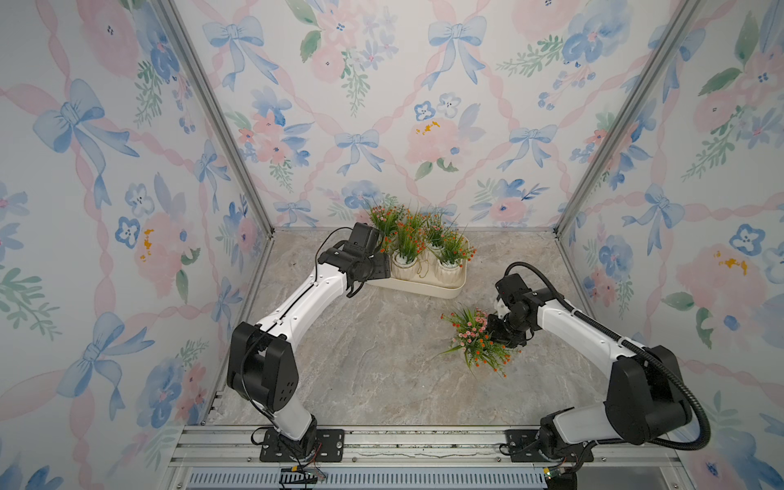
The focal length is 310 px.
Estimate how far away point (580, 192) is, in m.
1.104
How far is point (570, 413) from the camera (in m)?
0.626
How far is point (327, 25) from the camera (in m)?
0.756
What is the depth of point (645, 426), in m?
0.431
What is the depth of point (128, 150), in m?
0.605
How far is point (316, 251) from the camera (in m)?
1.170
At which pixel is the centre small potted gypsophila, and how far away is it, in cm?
(434, 229), 103.9 cm
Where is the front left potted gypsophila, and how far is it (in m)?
(454, 247), 0.983 m
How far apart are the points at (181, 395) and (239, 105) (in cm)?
80.9
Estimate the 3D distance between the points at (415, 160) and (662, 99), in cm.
68.0
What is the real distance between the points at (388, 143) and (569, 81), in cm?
53.9
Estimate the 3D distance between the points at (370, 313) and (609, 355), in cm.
67.2
